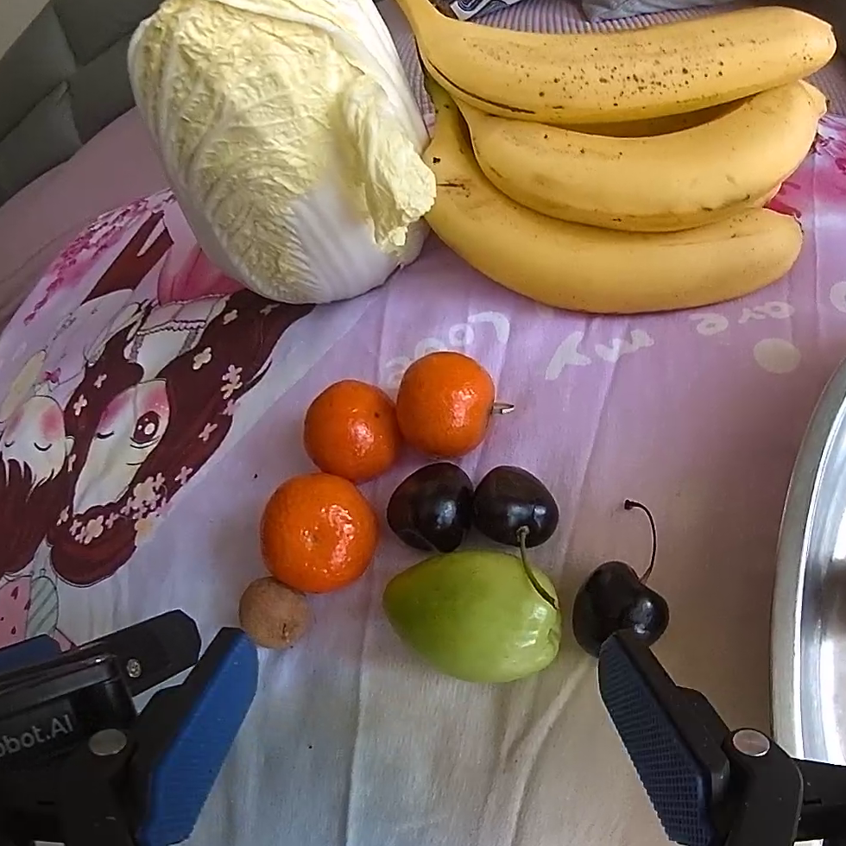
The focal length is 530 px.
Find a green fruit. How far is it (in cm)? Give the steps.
Location: (468, 611)
Endpoints: (471, 550), (471, 681)
Size in pixels = 681 - 550 = 131 px
Actual size ≈ 3.8 cm
Depth = focal length · actual size / size in pixels = 530 · 3.8 / 131 = 15.4 cm
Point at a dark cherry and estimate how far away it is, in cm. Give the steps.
Location: (430, 506)
Endpoints: (387, 507), (472, 507)
Size in pixels = 472 - 387 = 85 px
Actual size ≈ 2.9 cm
Depth = focal length · actual size / size in pixels = 530 · 2.9 / 85 = 18.1 cm
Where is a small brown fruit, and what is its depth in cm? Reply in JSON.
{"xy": [272, 607], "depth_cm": 17.4}
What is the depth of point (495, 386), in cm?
20.1
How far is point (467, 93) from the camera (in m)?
0.16
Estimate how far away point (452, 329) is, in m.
0.21
